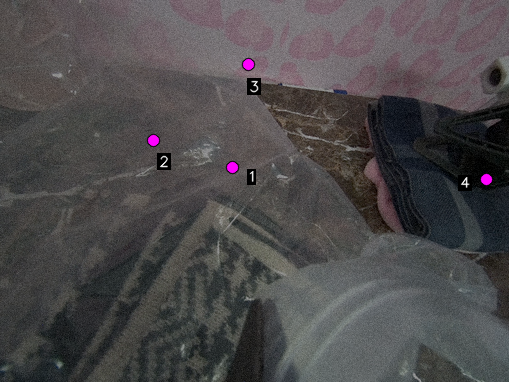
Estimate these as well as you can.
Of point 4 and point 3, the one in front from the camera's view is point 4.
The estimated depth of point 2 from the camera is twenty-six centimetres.
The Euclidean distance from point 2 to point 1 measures ten centimetres.
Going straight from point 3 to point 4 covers thirty-six centimetres.
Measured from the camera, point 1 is twenty-seven centimetres away.
